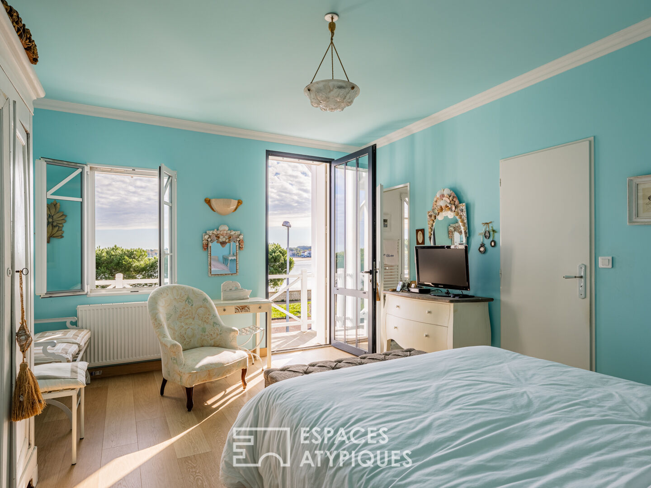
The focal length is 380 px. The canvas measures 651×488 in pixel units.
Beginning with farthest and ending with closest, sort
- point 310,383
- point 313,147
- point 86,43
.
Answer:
1. point 313,147
2. point 86,43
3. point 310,383

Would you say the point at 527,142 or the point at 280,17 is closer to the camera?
the point at 280,17

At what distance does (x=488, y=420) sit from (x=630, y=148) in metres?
2.23

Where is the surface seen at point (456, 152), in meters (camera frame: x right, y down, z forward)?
(1.29, -0.90, 3.72)

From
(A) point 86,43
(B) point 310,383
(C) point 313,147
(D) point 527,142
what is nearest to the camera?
(B) point 310,383

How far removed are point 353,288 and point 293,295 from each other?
5.16m

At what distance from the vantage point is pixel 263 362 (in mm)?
4327

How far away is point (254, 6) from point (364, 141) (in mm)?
2914

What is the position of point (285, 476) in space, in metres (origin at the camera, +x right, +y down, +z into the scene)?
(-0.14, 0.81, 1.30)

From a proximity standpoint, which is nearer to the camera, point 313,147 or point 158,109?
point 158,109

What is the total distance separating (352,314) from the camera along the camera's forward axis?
4628mm

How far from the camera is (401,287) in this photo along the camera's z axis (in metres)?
4.02

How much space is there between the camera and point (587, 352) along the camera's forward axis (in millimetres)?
2652

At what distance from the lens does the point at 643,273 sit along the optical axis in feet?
7.80

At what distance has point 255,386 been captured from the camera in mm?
3515

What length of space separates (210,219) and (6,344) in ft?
9.59

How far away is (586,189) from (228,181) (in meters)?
3.49

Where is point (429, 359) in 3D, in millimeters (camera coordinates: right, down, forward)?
(537, 597, 1939)

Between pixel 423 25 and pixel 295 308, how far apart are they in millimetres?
7259

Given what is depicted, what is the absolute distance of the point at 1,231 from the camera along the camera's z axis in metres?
1.42

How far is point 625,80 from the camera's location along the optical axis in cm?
246

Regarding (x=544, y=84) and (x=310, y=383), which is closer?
(x=310, y=383)

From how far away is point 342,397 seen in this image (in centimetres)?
143
